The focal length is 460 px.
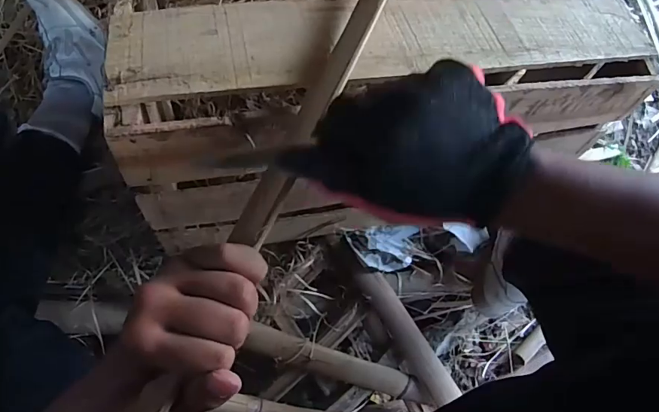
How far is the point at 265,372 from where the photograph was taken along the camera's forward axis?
685mm

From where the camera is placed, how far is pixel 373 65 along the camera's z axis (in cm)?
35.3

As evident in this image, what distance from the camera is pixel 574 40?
1.344 feet

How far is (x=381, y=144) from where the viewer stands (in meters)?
0.257

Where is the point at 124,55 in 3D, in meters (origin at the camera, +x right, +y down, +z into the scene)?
(-0.157, -0.113, 0.316)

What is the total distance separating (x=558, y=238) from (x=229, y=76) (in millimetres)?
255

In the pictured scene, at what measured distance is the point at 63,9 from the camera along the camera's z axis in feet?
1.931

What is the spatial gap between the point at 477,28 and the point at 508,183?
0.199m

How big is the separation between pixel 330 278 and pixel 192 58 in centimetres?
40.6

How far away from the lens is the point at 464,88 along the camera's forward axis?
0.258 meters

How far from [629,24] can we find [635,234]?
338 millimetres

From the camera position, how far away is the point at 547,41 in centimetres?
40.0

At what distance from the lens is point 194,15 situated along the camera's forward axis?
342mm

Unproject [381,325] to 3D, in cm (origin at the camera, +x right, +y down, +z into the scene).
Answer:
(8.0, 18.0, 67.9)

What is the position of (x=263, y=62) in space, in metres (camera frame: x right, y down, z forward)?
(-0.050, -0.109, 0.336)

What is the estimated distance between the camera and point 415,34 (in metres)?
0.374
